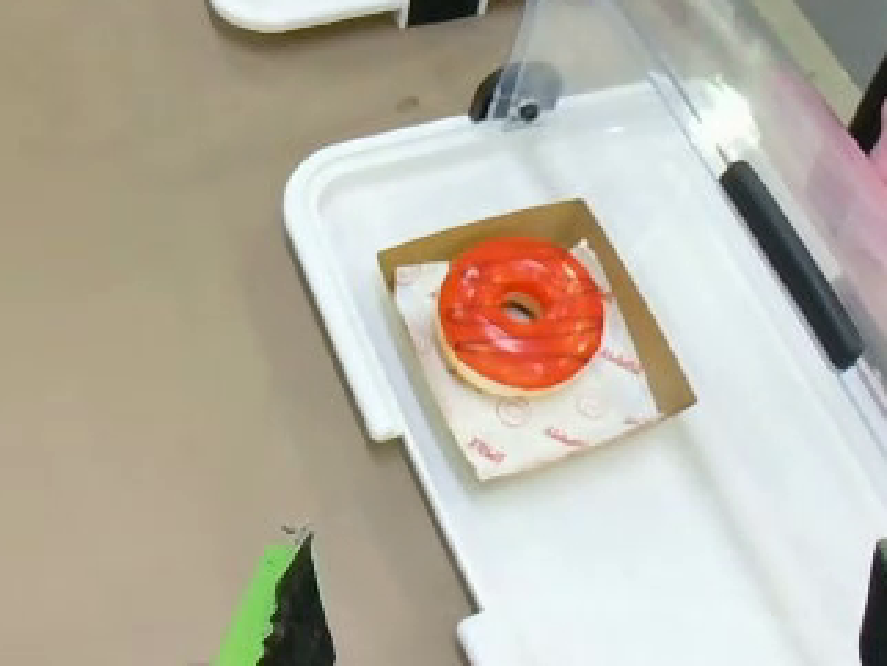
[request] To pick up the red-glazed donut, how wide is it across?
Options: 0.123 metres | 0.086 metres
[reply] 0.086 metres
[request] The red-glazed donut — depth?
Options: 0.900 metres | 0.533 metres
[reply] 0.533 metres
